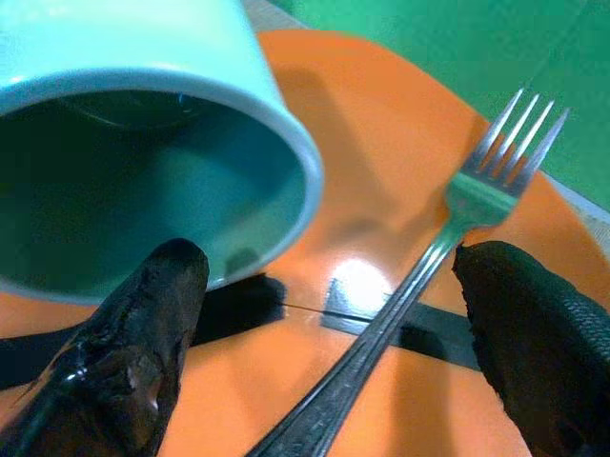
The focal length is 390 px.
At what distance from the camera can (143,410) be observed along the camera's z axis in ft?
0.209

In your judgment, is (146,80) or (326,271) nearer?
(146,80)

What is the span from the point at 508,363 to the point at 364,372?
4.8cm

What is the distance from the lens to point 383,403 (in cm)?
11.5

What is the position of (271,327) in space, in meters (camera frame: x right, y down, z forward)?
(-0.011, 0.032, 0.122)

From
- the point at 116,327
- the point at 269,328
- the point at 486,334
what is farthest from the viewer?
the point at 269,328

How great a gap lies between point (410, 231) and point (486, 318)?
0.067m

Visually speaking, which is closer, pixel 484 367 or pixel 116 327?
pixel 116 327

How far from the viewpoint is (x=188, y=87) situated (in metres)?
0.070

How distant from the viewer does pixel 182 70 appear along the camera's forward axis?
0.068 meters

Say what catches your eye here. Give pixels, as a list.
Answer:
- silver metal fork [420,275]

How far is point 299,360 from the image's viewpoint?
0.382 feet

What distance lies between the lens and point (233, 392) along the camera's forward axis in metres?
0.110

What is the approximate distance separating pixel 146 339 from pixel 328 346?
0.206 ft

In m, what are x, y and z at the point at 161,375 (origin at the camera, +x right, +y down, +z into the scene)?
(-0.025, 0.026, 0.065)

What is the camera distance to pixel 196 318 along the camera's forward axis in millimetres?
77

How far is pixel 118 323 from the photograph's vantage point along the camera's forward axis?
0.062 meters

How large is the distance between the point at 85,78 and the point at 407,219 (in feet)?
0.396
